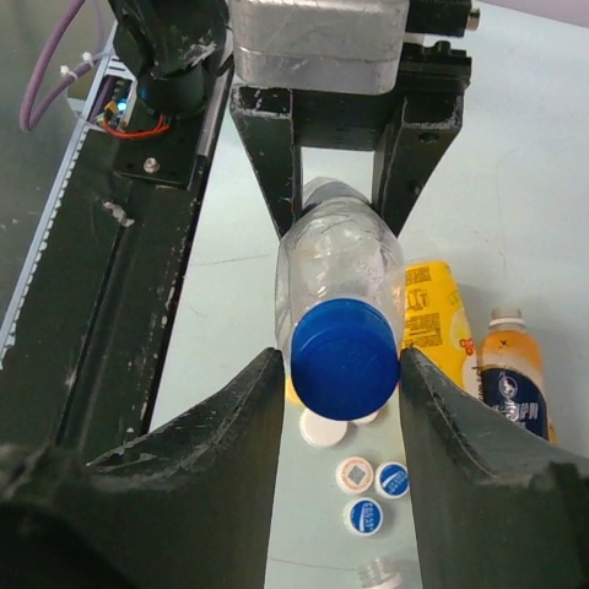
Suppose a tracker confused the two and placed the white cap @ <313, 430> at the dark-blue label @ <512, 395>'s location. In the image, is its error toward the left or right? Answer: Right.
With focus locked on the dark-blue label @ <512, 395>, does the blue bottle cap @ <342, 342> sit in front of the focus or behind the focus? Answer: In front of the focus.
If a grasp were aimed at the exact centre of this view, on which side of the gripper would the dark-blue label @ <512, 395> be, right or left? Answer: Right.
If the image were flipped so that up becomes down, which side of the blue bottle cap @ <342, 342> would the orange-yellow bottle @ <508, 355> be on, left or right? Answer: Right.
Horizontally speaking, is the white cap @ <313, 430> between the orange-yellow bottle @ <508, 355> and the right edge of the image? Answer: No.
